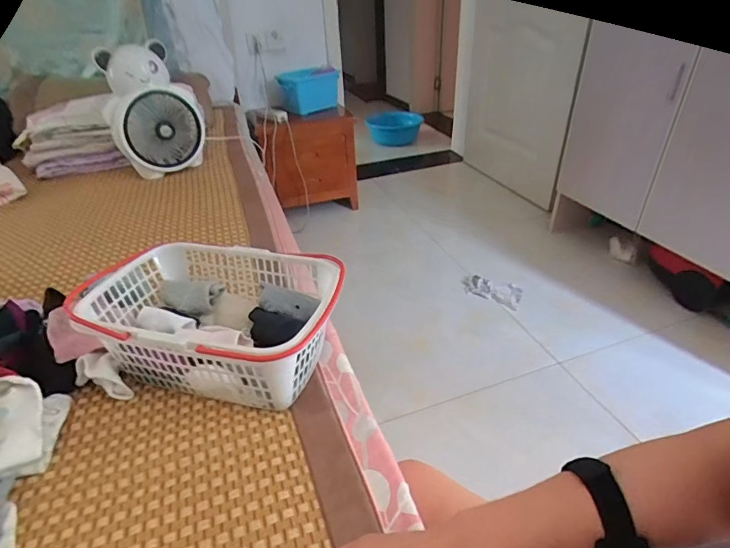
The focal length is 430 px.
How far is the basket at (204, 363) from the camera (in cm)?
52.4
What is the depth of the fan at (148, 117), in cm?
111.6
